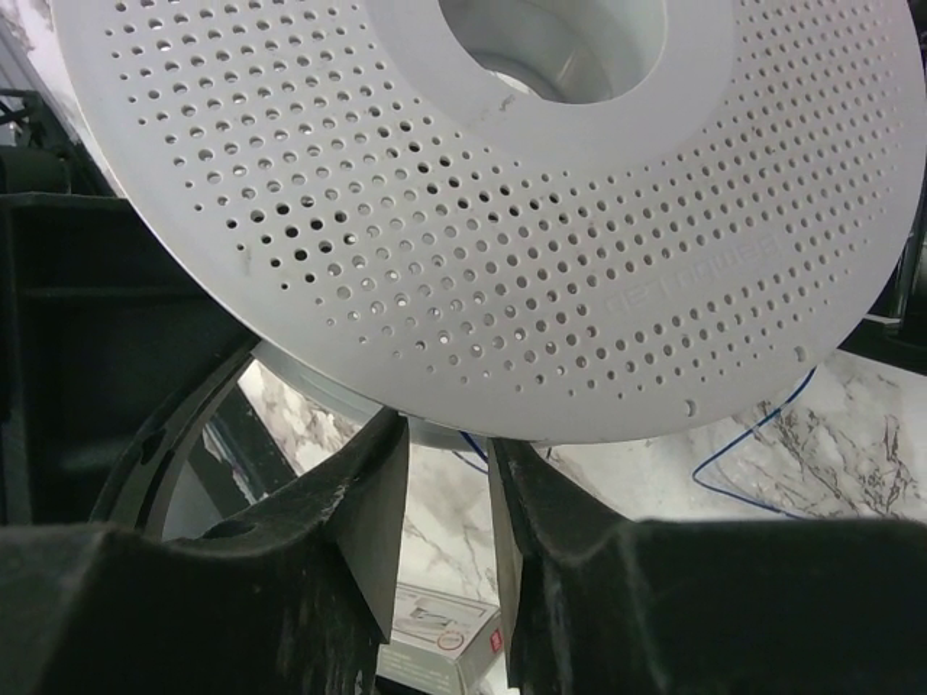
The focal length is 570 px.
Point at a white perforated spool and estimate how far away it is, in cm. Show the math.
Location: (494, 259)
Endpoints: (490, 74), (490, 433)
Apparent span = 433 − 74 = 359 px
Physical span ≈ 7.2 cm
Distance = focal length × physical span / apparent span = 570 × 7.2 / 359 = 11.4 cm
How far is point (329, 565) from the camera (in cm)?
7.1
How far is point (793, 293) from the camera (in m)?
0.123
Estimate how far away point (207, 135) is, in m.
0.101
